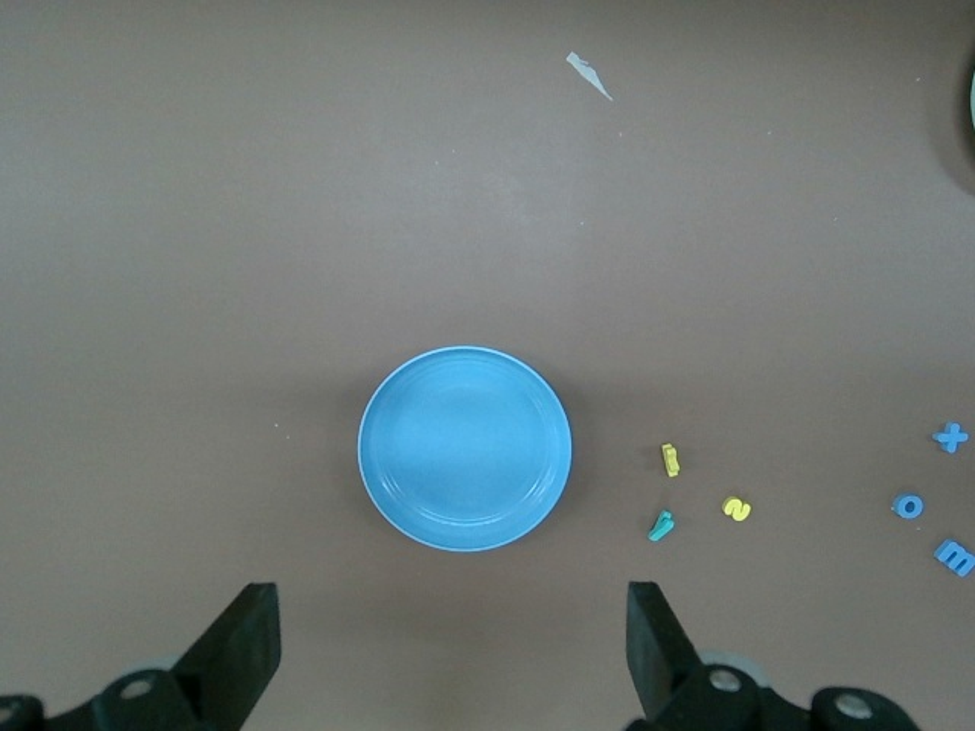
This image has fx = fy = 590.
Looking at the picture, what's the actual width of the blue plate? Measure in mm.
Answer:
About 197 millimeters.
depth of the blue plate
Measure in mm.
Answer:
About 568 millimeters.
